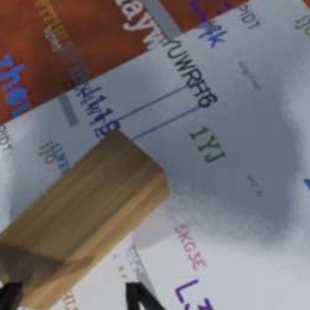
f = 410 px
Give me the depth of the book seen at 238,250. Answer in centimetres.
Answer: 14.0
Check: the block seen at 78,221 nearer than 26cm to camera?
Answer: yes
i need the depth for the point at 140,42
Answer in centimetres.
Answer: 19.7
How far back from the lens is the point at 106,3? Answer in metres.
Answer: 0.211
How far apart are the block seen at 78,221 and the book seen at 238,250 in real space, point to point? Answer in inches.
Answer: 2.2
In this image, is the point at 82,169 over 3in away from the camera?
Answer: yes
